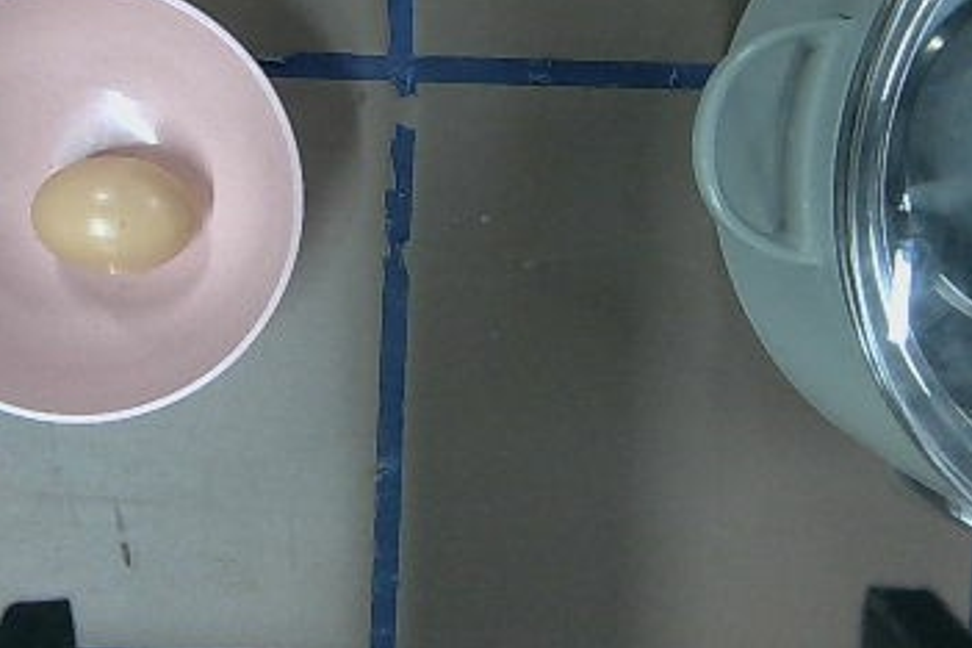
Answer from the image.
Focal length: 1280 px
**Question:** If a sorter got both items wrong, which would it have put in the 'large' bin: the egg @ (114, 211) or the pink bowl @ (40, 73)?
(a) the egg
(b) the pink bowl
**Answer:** a

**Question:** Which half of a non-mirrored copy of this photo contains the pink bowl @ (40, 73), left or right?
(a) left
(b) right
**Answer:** a

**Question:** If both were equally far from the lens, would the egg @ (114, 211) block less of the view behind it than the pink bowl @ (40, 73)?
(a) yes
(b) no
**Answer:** a

